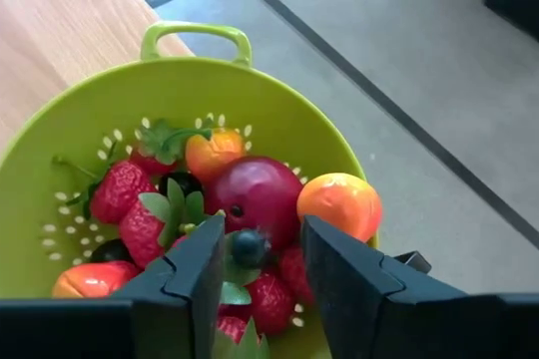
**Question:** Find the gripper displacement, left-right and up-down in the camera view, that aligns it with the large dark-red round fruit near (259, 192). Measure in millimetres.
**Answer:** 2 left, 3 up

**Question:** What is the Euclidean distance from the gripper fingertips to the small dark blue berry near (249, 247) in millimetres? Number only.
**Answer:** 14

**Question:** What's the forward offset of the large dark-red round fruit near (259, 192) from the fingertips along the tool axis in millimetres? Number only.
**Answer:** 27

